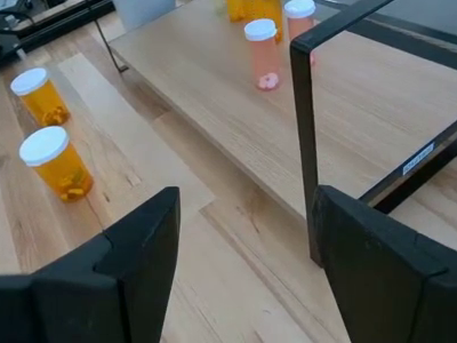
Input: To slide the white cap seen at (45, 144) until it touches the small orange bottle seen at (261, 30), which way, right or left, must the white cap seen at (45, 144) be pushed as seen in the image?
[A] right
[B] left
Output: [A] right
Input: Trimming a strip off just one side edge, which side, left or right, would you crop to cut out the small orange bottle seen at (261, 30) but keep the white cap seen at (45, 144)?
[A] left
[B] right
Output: [B] right
